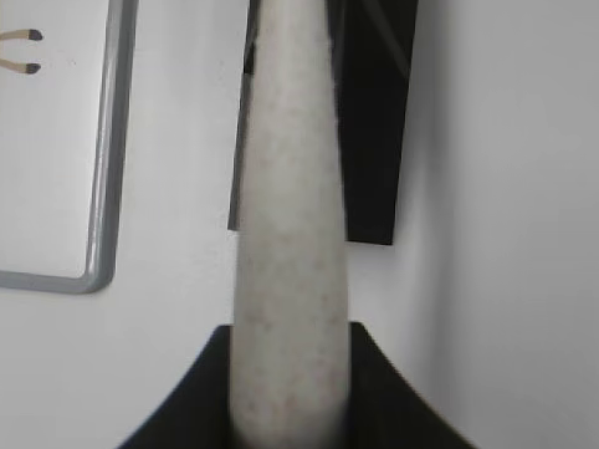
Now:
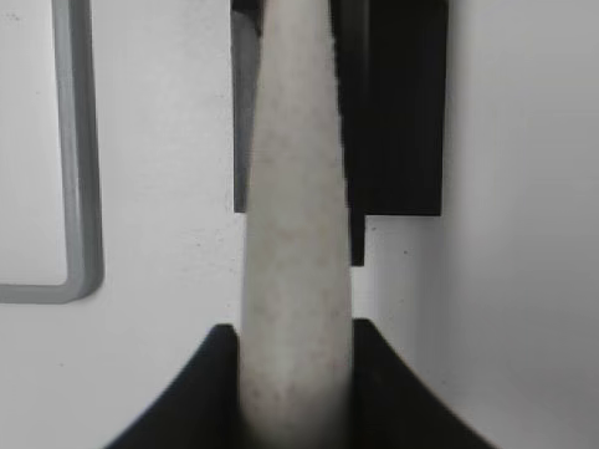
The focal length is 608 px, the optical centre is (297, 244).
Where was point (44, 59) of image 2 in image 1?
[91, 95]
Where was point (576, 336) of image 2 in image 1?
[498, 355]
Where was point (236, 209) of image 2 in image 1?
[230, 227]
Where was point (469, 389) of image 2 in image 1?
hidden
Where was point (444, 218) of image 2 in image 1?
[395, 248]
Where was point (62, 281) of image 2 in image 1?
[80, 275]
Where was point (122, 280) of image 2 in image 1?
[129, 279]
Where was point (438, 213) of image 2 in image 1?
[390, 243]
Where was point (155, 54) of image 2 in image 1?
[180, 100]
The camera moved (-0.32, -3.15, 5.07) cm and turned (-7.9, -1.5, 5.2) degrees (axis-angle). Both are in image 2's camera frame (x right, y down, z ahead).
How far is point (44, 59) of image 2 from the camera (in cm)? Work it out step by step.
In image 1: (91, 95)
Lens distortion: small
Without the rotation = (91, 95) rotated by (7.9, 1.5, -5.2) degrees = (83, 24)
Parallax in x = 83 - 44 = 39 px
Pixels from centre = 83 - 297 = -214 px
Depth = (focal length * move right - pixels from centre * move ahead) / parallax = (608 * (-0.32) - (-214) * 5.07) / 39 = (-194.56 - (-1084.98)) / 39 = 890.42 / 39 = 22.8 cm
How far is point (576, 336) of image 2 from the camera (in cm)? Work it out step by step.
In image 1: (498, 355)
Lens distortion: small
Without the rotation = (498, 355) rotated by (7.9, 1.5, -5.2) degrees = (518, 252)
Parallax in y = 252 - 336 = -84 px
Pixels from centre = 252 - 244 = 8 px
Depth = (focal length * move down - pixels from centre * move ahead) / parallax = (608 * (-3.15) - 8 * 5.07) / (-84) = (-1915.2 - 40.56) / (-84) = -1955.76 / (-84) = 23.3 cm
